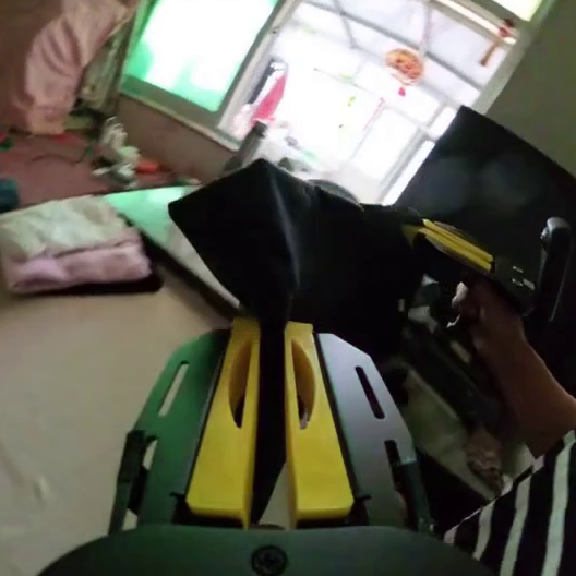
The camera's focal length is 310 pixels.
Say which is more distant from the camera: point (38, 414) or point (152, 313). -> point (152, 313)
Please report the distance between the lens and point (103, 483). [m] Roughly is fine. Leave out the unit. -> 0.34
How far apart are point (152, 313) and point (22, 492) in real space, point to point? [m] Roughly is fine. Leave out the unit. -> 0.45
closer one? point (22, 492) / point (193, 121) -> point (22, 492)
